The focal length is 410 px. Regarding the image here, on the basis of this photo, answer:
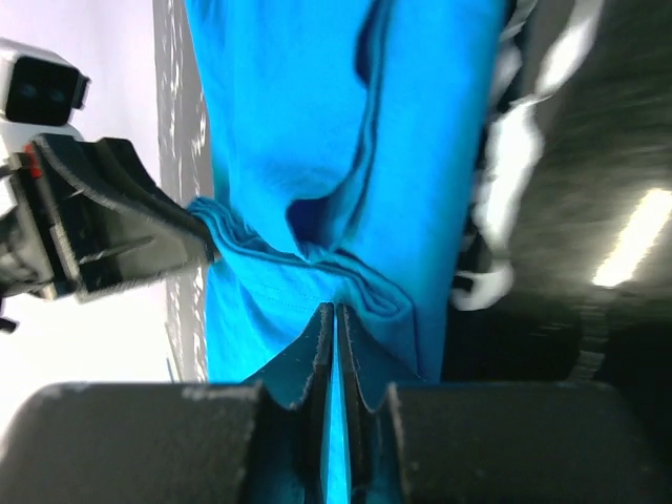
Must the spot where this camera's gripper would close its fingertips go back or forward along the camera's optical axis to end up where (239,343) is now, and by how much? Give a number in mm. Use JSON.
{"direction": "forward", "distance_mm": 109}

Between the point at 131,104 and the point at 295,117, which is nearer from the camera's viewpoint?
the point at 295,117

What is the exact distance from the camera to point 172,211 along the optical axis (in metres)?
0.25

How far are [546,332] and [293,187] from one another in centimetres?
10.1

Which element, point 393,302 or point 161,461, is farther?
point 393,302

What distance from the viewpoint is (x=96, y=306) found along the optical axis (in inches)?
27.52

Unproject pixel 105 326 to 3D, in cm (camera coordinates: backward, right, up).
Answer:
(-73.3, -42.2, -12.5)

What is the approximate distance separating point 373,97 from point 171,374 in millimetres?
793

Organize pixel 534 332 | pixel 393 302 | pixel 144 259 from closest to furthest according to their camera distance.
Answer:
pixel 534 332 → pixel 393 302 → pixel 144 259

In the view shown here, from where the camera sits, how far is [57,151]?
0.23 m

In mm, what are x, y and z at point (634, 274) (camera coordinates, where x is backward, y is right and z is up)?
(-71, 51, -3)

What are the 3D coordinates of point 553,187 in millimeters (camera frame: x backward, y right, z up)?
(-82, 43, 14)

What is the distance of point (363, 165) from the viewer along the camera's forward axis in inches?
4.99

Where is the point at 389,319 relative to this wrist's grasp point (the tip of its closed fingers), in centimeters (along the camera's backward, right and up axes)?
(2.9, 1.6, 0.1)

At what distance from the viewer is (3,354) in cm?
67.0

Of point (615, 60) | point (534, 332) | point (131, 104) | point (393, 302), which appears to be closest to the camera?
point (615, 60)

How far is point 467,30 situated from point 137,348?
0.85 meters

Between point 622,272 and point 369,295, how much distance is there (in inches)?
2.79

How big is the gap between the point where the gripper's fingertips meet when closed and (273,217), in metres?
0.05

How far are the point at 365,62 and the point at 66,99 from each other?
0.25m

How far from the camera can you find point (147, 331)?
0.78m

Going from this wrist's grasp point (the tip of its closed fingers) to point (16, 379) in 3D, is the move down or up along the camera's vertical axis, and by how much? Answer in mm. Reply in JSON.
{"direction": "down", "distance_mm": 195}

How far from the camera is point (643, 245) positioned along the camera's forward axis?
0.227ft

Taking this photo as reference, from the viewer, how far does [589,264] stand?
77 mm

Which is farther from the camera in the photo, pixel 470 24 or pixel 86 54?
pixel 86 54

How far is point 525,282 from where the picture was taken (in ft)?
0.29
